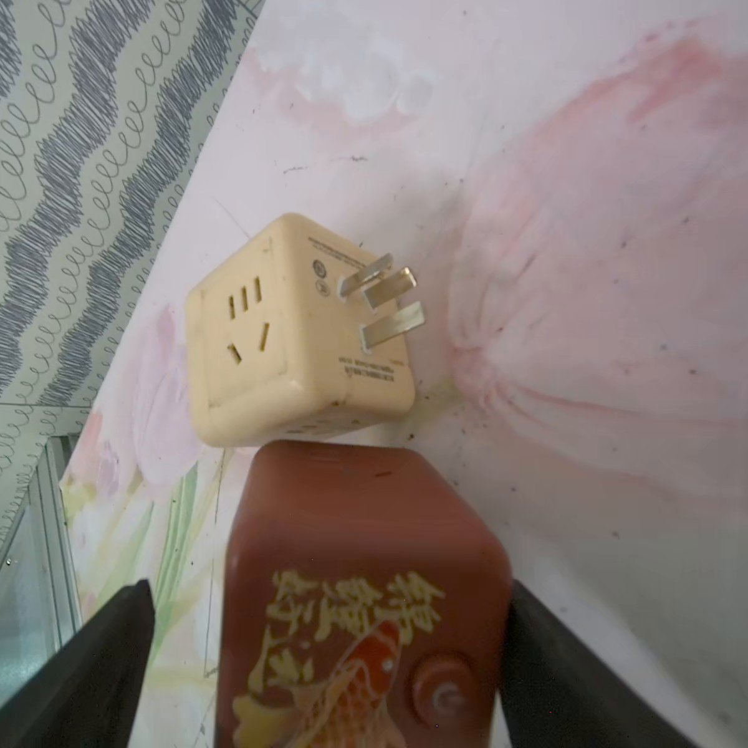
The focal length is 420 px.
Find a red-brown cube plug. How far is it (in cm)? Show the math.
Position in the image: (368, 583)
Opposite edges: (223, 592), (507, 612)
Apparent size = √((507 − 223)² + (612 − 592)²) = 285 px
Actual size ≈ 5.1 cm
Distance from the camera = focal length × actual size ÷ apparent size = 420 × 5.1 ÷ 285 = 7.5 cm
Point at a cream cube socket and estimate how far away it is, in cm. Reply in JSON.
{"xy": [297, 336], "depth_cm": 11.2}
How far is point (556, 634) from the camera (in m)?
0.07
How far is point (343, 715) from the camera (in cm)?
7.4
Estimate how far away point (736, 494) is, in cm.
9.1
